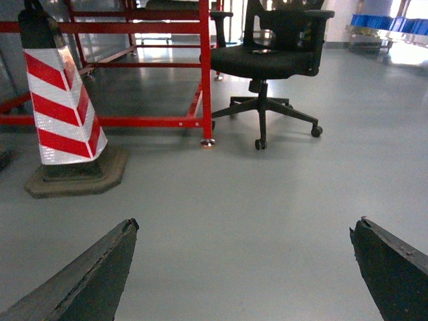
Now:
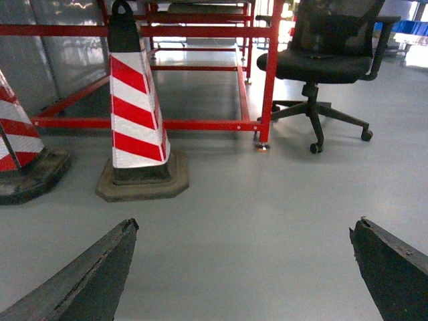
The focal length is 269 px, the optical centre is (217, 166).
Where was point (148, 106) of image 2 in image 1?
[70, 103]
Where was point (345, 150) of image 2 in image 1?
[291, 146]
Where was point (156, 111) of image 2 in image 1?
[81, 107]
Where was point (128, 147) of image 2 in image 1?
[54, 144]
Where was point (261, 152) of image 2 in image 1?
[206, 148]
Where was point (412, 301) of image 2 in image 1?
on the gripper
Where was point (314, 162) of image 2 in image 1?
[257, 158]
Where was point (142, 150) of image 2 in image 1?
[68, 147]
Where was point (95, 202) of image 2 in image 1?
[22, 198]
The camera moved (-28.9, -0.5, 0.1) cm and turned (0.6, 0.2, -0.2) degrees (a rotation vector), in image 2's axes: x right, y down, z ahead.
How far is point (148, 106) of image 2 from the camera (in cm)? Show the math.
Same point in image 1: (70, 103)
Lens distortion: small
Corrected for the turn = (70, 103) rotated by (-0.6, -0.2, 0.2) degrees = (69, 105)
Shift in x = 69 − 148 = -79 px
Pixels from centre = 69 − 217 = -148 px
Depth = (focal length × move right − pixels from centre × move ahead) / shift = (269 × (-28.9) − (-148) × 0.1) / (-79) = (-7774.1 − (-14.8)) / (-79) = -7759.3 / (-79) = 98.2 cm
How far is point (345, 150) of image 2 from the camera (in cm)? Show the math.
Same point in image 1: (291, 146)
Lens distortion: small
Corrected for the turn = (291, 146) rotated by (-0.6, -0.2, 0.2) degrees = (290, 149)
Shift in x = 290 − 345 = -55 px
Pixels from centre = 290 − 217 = 73 px
Depth = (focal length × move right − pixels from centre × move ahead) / shift = (269 × (-28.9) − 73 × 0.1) / (-55) = (-7774.1 − 7.3) / (-55) = -7781.4 / (-55) = 141.5 cm
